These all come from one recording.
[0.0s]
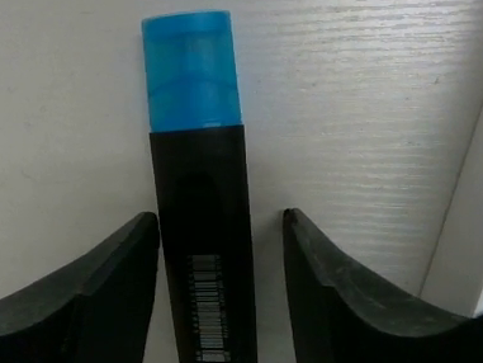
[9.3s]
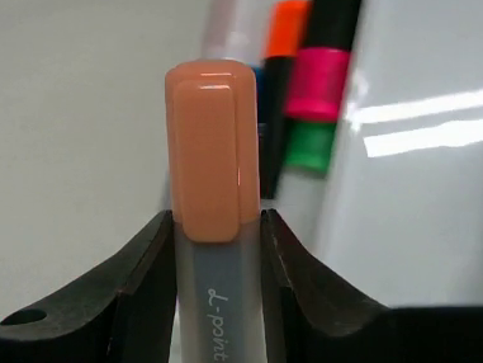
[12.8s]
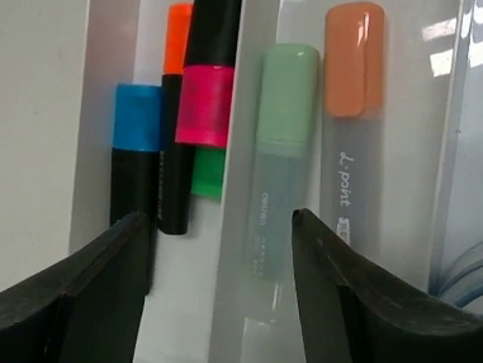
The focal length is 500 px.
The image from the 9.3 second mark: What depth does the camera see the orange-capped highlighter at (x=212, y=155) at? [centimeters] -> Somewhere near 12.0 centimeters.
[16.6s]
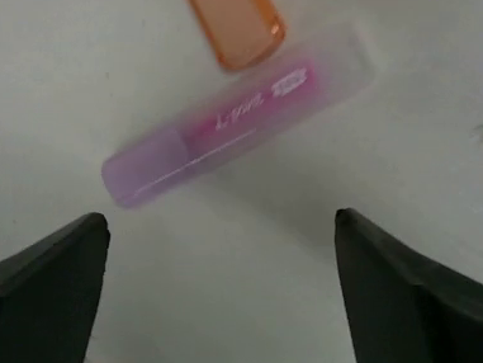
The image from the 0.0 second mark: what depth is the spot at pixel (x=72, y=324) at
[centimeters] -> The spot at pixel (x=72, y=324) sits about 7.8 centimeters away.
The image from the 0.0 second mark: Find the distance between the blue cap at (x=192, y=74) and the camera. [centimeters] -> I'd estimate 12.8 centimeters.
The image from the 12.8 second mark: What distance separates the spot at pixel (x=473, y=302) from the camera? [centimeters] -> It's about 12.5 centimeters away.
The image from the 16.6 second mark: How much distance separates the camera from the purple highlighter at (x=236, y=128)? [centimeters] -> 18.3 centimeters or so.
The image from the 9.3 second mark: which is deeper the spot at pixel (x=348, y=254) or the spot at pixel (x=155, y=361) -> the spot at pixel (x=348, y=254)
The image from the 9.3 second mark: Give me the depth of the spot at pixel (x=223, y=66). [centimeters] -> Estimated at 11.8 centimeters.
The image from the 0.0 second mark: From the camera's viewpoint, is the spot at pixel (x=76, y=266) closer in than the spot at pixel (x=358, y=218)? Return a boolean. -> true
